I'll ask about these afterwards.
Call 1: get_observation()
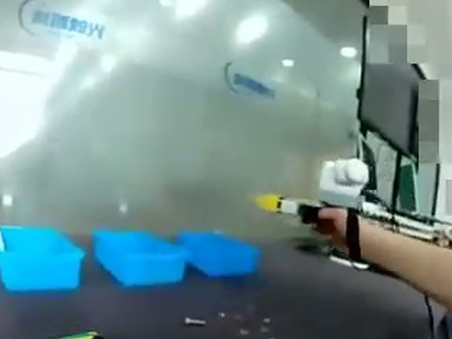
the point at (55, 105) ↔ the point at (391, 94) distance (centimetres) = 106
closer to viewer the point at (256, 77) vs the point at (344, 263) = point at (344, 263)
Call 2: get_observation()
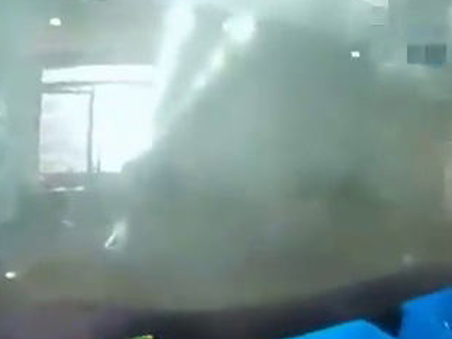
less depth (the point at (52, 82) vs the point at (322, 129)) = point at (52, 82)
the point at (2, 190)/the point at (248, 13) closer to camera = point at (2, 190)
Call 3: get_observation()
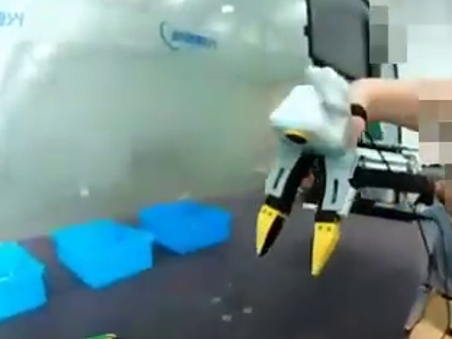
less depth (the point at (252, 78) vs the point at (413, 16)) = point at (252, 78)
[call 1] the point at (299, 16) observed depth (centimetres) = 120
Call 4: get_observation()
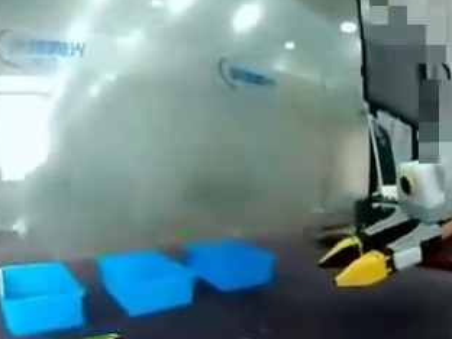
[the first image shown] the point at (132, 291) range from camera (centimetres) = 40
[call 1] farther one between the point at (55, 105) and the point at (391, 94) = point at (391, 94)
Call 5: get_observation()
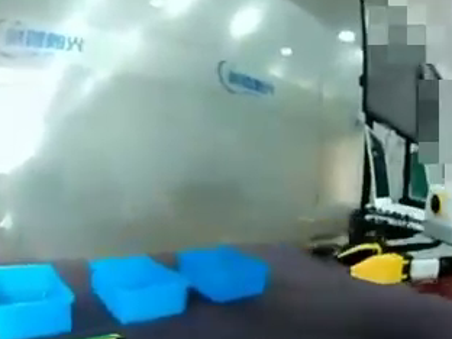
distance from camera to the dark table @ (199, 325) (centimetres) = 41
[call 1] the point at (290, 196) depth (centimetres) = 123
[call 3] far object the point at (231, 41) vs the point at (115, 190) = point at (231, 41)
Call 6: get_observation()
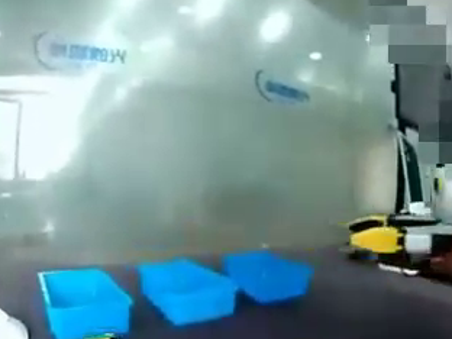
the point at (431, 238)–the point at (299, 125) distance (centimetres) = 75
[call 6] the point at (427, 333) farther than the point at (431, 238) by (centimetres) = 7
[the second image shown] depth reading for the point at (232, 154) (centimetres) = 47
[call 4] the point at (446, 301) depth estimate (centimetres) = 41
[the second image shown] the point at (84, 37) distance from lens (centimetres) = 42
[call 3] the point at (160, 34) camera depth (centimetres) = 84
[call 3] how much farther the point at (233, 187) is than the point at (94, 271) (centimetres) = 72
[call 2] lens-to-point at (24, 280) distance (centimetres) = 39
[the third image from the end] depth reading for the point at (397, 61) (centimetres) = 89
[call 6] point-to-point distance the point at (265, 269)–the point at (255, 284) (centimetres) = 13
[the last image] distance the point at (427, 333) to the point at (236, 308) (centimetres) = 35
